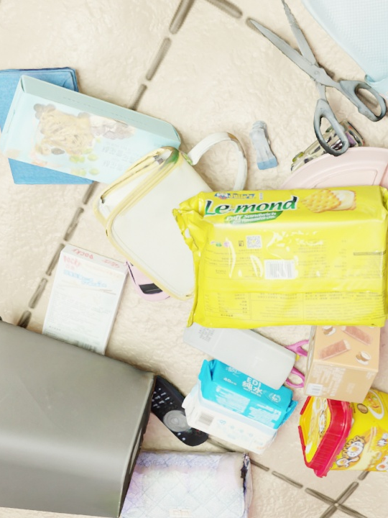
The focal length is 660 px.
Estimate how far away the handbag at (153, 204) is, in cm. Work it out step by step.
Edges: (231, 133), (157, 287)
Real span: about 19.3 cm
Span in pixels = sqrt((231 - 157)^2 + (287 - 133)^2) = 171 px
Depth = focal length * real span / span in pixels = 660 * 19.3 / 171 = 74.5 cm
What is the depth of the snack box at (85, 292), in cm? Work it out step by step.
Edges: (96, 253), (69, 343)
Real span: about 12.2 cm
Span in pixels = sqrt((96 - 69)^2 + (343 - 253)^2) = 94 px
Depth = focal length * real span / span in pixels = 660 * 12.2 / 94 = 85.7 cm
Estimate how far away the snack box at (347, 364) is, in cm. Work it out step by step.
Edges: (308, 364), (379, 364)
Real span: about 8.7 cm
Span in pixels = 379 - 308 = 71 px
Depth = focal length * real span / span in pixels = 660 * 8.7 / 71 = 80.9 cm
